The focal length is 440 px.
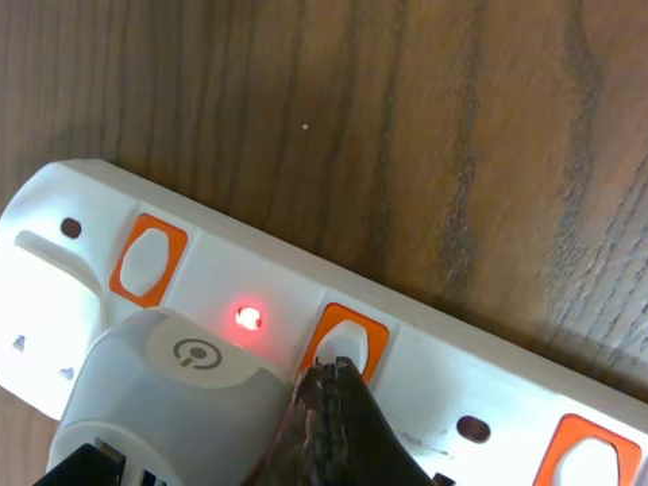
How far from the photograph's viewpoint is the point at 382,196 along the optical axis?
11.4 cm

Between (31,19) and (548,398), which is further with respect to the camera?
(31,19)

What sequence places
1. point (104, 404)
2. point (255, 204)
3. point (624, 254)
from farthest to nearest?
point (255, 204) > point (624, 254) > point (104, 404)

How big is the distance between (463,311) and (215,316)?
0.207ft

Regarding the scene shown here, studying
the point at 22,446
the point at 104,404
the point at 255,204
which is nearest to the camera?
the point at 104,404

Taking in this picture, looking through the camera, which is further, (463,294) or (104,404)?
(463,294)

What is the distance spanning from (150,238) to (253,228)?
27 millimetres

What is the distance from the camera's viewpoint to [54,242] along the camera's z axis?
0.115 metres

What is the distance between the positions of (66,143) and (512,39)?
5.29 inches

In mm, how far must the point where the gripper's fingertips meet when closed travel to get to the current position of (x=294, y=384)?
8

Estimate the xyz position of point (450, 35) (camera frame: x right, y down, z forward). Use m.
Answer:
(0.029, -0.048, 0.102)

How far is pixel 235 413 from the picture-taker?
8.0 cm

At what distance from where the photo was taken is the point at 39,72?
0.454 ft

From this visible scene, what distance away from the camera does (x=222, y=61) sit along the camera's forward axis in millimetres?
120

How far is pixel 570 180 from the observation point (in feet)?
0.330

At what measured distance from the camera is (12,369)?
0.123 metres

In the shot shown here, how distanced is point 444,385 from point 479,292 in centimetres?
2.7

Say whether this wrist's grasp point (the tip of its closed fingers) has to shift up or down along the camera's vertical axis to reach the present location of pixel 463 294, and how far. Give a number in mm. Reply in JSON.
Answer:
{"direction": "up", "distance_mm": 21}

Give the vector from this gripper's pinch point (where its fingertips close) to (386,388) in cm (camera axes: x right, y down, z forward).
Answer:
(1.7, -0.1, 0.5)

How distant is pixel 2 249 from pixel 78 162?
0.032 meters

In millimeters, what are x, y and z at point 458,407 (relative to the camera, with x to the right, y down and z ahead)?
(29, 36, 96)

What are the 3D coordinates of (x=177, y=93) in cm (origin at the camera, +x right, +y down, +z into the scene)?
(-4.3, -4.3, 12.5)

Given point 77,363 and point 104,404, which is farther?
point 77,363

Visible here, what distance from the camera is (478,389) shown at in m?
0.095

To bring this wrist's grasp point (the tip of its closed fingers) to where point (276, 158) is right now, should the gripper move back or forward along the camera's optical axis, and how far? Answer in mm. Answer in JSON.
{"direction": "forward", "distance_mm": 26}

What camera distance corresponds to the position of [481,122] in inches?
4.08

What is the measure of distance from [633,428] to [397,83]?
91 millimetres
